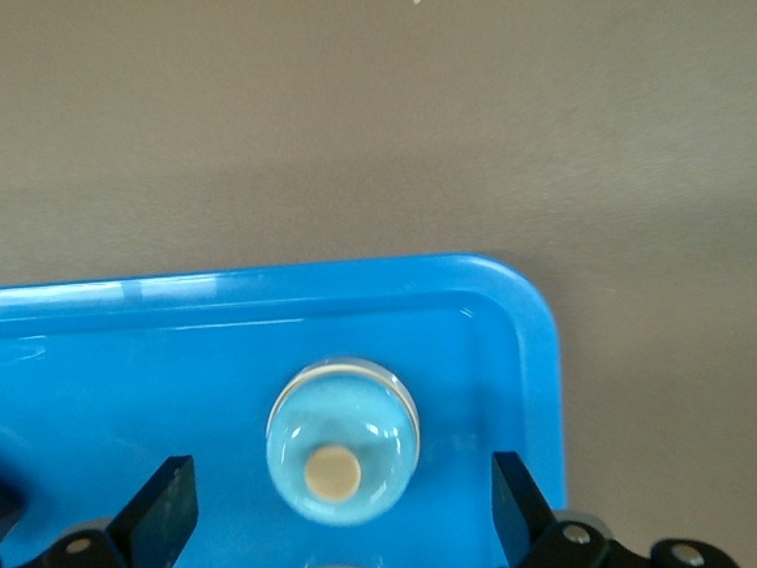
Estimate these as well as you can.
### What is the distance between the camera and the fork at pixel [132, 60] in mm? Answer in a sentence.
I can't tell, because I don't see any fork.

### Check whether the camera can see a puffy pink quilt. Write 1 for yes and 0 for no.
0

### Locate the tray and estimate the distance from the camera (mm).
[529, 341], 182 mm

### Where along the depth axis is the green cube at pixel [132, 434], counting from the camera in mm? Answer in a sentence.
This photo doesn't show any green cube.

